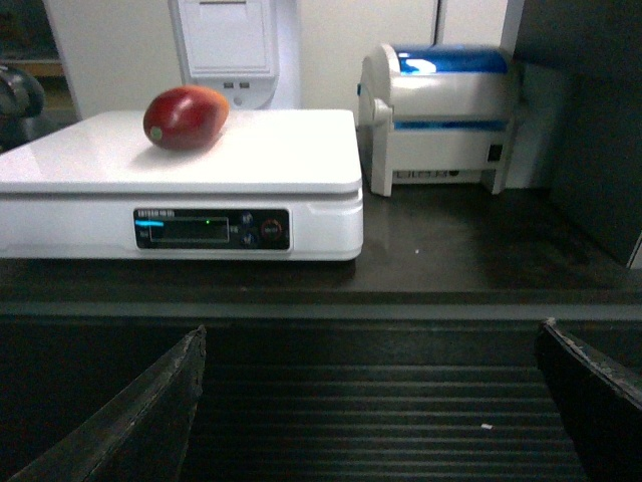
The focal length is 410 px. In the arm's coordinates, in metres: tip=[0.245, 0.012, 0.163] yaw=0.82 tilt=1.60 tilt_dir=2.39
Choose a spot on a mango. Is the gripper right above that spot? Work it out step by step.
Mango: pixel (185, 118)
Going straight down, the gripper lands: below the image
Error right in the image ≈ -0.141 m
Error up in the image ≈ 0.294 m
Image right, in the arm's axes = (cos(yaw), sin(yaw)) = (cos(0.82), sin(0.82)) = (0.682, 0.731)
Image up, in the arm's axes = (-sin(yaw), cos(yaw)) = (-0.731, 0.682)
Move = error right × image right + error up × image up = -0.141 × (0.682, 0.731) + 0.294 × (-0.731, 0.682) = (-0.311, 0.097) m
Goal = tip + move = (0.245, 0.012) + (-0.311, 0.097) = (-0.066, 0.109) m
Distance to move = √((-0.311)² + 0.097²) = 0.326 m
Lined up (within 0.02 m)? 0.326 ≥ 0.02, so no
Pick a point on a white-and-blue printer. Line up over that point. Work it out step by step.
White-and-blue printer: pixel (441, 116)
Going straight down, the gripper lands: below the image
Error right in the image ≈ 0.117 m
Error up in the image ≈ 0.408 m
Image right, in the arm's axes = (cos(yaw), sin(yaw)) = (cos(0.82), sin(0.82)) = (0.682, 0.731)
Image up, in the arm's axes = (-sin(yaw), cos(yaw)) = (-0.731, 0.682)
Move = error right × image right + error up × image up = 0.117 × (0.682, 0.731) + 0.408 × (-0.731, 0.682) = (-0.218, 0.364) m
Goal = tip + move = (0.245, 0.012) + (-0.218, 0.364) = (0.027, 0.376) m
Distance to move = √((-0.218)² + 0.364²) = 0.424 m
Lined up already (within 0.02 m)? 0.424 ≥ 0.02, so no
